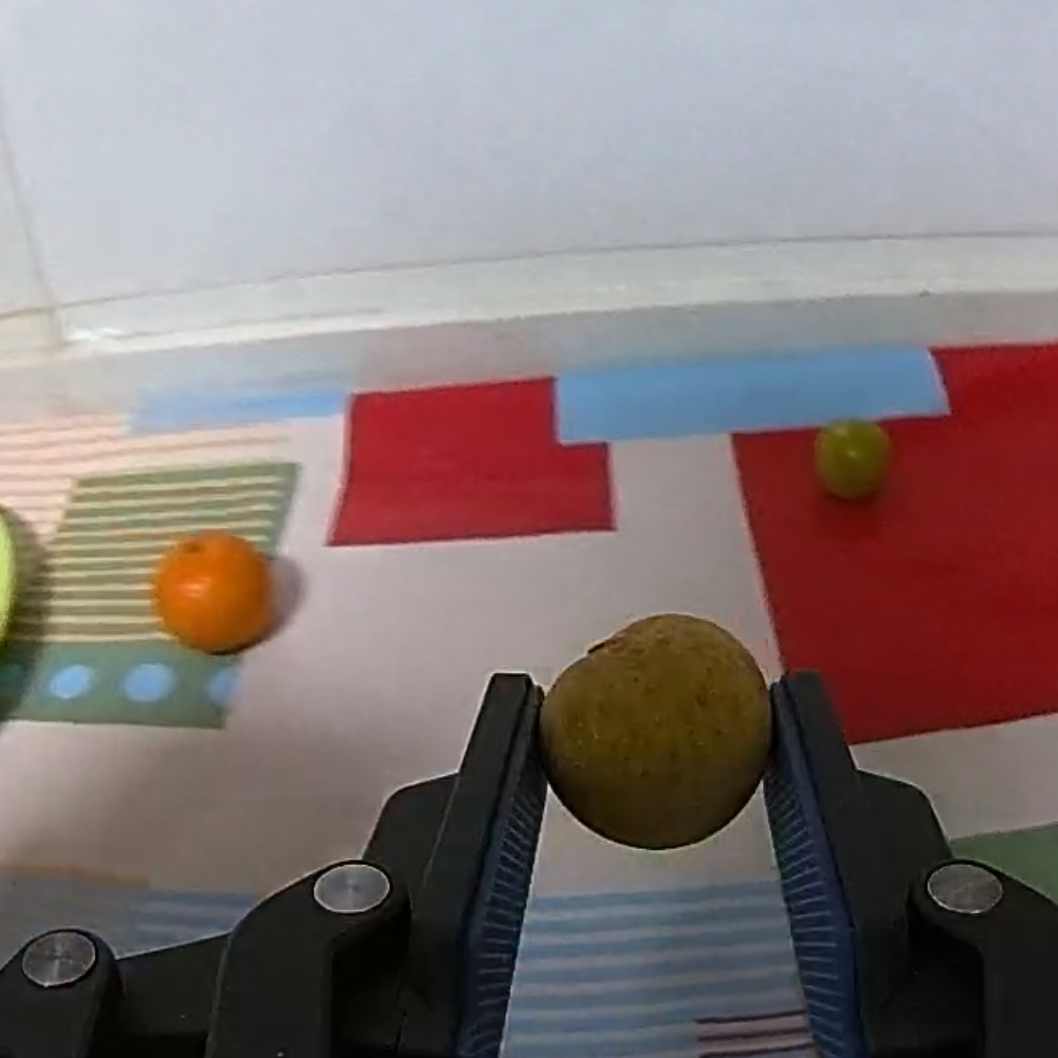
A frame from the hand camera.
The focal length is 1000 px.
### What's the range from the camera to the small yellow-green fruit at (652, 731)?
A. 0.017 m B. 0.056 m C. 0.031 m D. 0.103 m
D.

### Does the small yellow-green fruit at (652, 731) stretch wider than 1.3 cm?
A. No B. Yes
B.

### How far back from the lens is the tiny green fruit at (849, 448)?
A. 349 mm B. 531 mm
A.

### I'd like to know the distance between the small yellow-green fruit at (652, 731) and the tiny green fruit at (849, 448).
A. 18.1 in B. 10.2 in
B.

